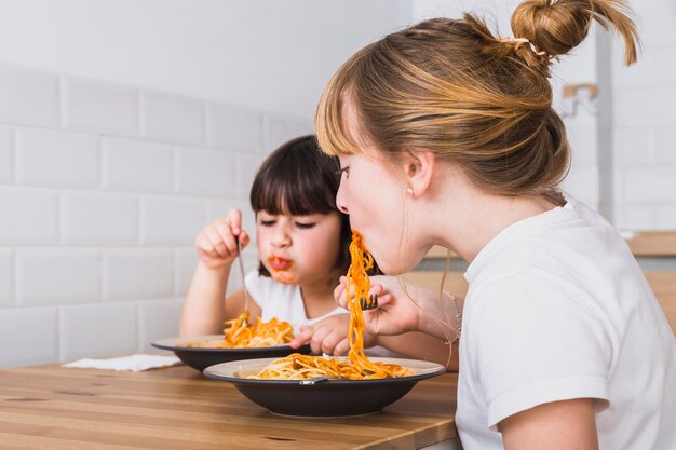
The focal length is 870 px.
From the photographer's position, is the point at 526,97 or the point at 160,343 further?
the point at 160,343

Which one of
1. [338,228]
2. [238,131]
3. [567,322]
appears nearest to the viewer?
[567,322]

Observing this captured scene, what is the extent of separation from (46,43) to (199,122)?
18.1 inches

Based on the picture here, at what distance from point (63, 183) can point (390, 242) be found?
1004 millimetres

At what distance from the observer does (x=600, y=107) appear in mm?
2811

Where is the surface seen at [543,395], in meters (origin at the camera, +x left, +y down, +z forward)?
(-0.19, 0.16, 0.82)

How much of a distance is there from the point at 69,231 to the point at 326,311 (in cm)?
59

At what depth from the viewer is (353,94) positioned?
1083 mm

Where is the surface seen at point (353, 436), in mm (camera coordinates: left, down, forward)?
(-17, 224, 915)

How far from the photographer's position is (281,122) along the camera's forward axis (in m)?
2.44

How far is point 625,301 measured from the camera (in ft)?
3.04

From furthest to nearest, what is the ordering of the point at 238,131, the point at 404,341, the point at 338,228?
1. the point at 238,131
2. the point at 338,228
3. the point at 404,341

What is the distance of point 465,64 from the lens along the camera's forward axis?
1.01 meters

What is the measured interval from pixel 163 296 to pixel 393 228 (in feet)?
3.76

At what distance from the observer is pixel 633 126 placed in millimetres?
2861

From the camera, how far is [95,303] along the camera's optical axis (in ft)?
6.35

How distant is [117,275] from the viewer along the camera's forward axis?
6.48ft

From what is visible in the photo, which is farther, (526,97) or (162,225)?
(162,225)

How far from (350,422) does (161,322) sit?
119 centimetres

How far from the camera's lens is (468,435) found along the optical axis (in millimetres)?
1021

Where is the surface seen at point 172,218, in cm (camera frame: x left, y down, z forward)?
(40, -2, 211)

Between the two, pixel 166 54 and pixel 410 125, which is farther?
pixel 166 54

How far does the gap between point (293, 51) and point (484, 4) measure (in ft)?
2.15
